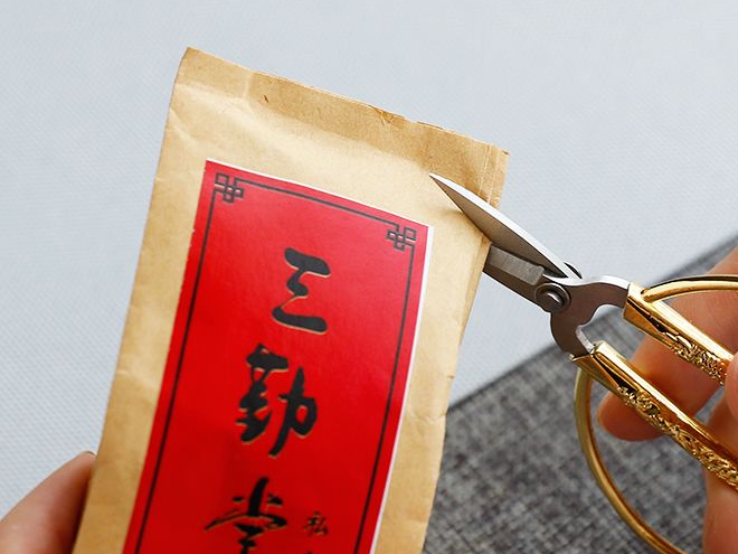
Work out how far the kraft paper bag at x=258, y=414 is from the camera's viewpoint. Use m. Roughly 0.252 meters
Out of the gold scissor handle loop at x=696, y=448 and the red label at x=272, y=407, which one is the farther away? The gold scissor handle loop
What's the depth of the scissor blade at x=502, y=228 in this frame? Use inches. Roughly 10.7 inches
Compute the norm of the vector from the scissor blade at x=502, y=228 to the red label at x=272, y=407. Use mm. Roughly 52 millimeters
